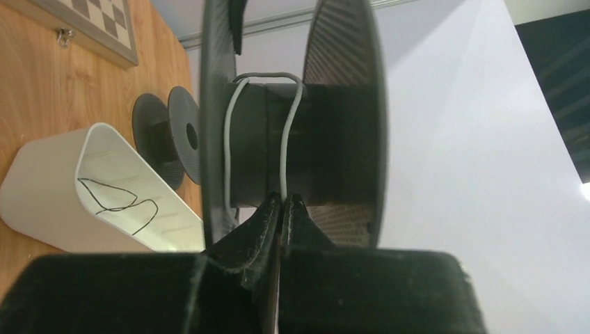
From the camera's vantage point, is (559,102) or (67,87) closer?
(67,87)

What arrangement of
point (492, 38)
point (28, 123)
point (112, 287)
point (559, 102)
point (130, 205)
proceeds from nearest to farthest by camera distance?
point (112, 287) < point (28, 123) < point (130, 205) < point (492, 38) < point (559, 102)

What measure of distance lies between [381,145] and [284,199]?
50 mm

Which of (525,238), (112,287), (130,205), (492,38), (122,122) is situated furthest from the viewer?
(492,38)

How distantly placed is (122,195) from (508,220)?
827 millimetres

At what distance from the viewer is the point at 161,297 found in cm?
3.1

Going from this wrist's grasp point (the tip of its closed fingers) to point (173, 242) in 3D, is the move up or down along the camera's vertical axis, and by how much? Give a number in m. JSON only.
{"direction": "down", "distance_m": 0.123}

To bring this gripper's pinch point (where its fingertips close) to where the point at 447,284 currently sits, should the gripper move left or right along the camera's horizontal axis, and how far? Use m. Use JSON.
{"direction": "right", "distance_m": 0.022}

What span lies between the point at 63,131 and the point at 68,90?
0.191 feet

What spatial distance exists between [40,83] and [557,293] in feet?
3.397

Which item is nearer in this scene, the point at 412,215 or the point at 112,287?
the point at 112,287

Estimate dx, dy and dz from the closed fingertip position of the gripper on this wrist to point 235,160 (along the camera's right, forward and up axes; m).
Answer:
(-0.024, 0.008, 0.021)

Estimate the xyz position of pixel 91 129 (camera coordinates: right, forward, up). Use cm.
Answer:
(-18.9, 27.9, 3.4)

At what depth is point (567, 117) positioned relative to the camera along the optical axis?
2068mm

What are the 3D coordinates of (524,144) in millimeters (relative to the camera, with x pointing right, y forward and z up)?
(596, 756, 54)

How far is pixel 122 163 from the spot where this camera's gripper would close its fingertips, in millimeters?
285

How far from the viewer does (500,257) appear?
707mm

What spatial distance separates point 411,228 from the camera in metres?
0.732

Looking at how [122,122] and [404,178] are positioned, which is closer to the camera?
[122,122]

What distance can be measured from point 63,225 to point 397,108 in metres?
0.752

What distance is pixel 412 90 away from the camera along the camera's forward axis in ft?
2.642

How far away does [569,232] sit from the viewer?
707 millimetres

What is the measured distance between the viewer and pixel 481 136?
767 mm

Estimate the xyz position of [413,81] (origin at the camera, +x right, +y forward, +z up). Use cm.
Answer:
(33.2, 81.1, 22.8)

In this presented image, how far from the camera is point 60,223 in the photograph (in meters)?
0.264

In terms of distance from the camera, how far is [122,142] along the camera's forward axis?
1.084 ft

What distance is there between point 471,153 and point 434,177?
4.60 inches
